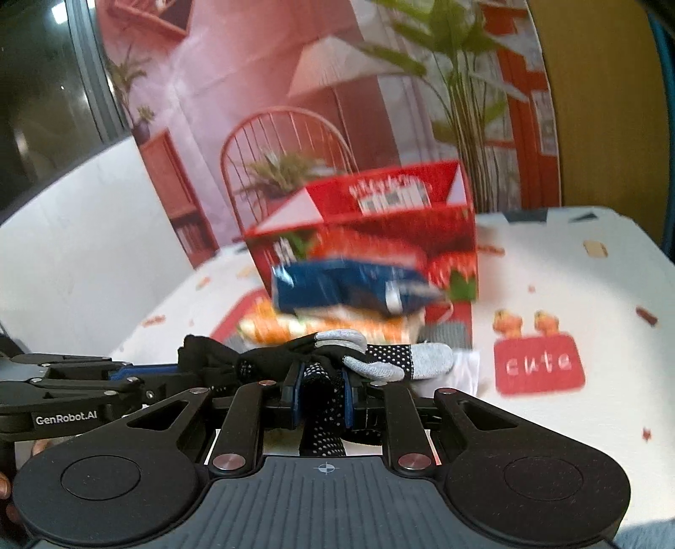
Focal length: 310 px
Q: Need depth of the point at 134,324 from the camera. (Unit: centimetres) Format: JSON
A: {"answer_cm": 119.2}
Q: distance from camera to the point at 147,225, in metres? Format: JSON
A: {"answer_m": 1.145}
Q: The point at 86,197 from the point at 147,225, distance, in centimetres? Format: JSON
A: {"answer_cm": 30.5}
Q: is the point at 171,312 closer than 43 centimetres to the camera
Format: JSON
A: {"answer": false}
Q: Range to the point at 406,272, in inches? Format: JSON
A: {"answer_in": 10.5}
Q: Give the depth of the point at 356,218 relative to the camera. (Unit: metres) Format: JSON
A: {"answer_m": 0.352}
